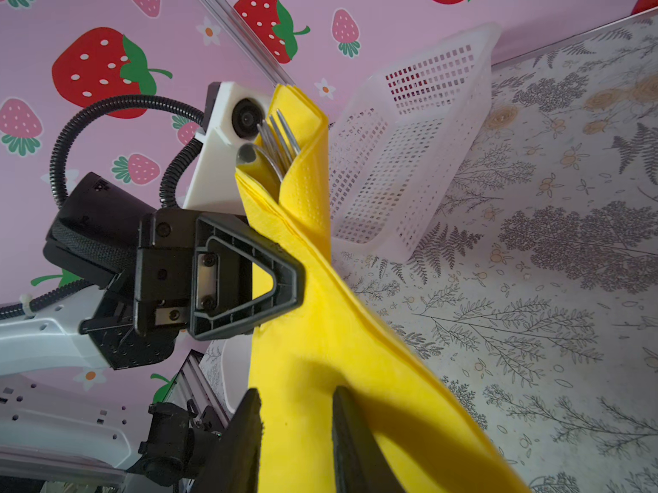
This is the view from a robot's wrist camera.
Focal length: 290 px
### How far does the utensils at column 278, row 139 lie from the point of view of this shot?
around 13.2 centimetres

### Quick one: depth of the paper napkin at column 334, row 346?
around 9.7 centimetres

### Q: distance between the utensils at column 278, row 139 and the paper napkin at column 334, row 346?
around 9.0 centimetres

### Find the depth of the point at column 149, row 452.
around 36.9 centimetres

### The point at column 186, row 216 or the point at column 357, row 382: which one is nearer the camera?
the point at column 357, row 382

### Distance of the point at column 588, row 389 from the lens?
around 26.0 centimetres

